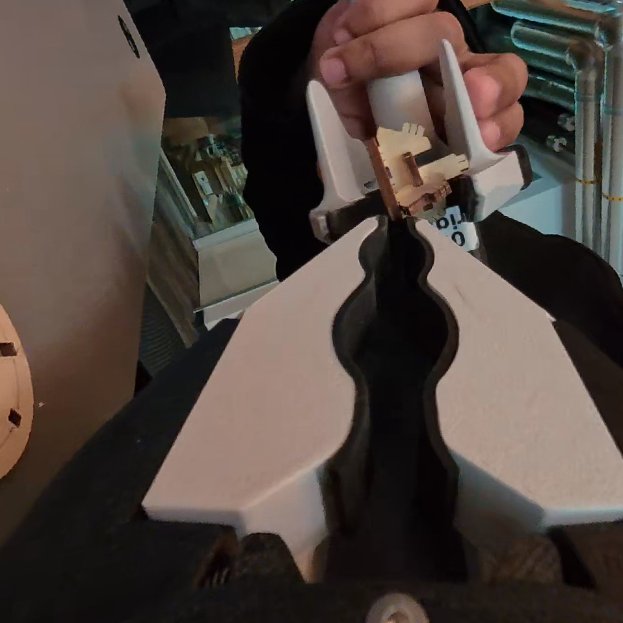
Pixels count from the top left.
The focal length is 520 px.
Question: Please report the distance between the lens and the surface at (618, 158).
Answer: Around 243.9 centimetres.

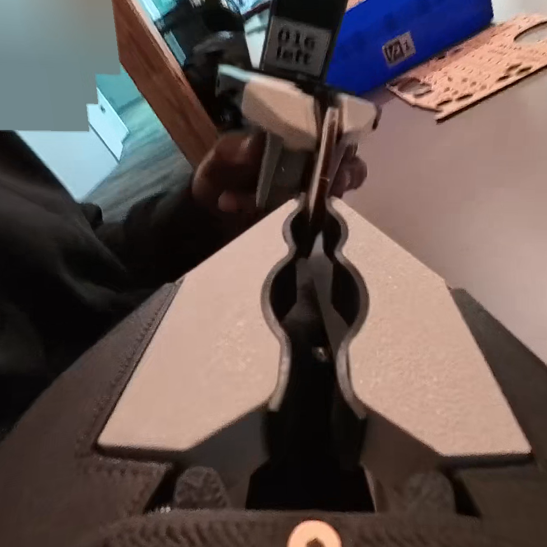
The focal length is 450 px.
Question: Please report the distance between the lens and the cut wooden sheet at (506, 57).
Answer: Around 42.3 centimetres.

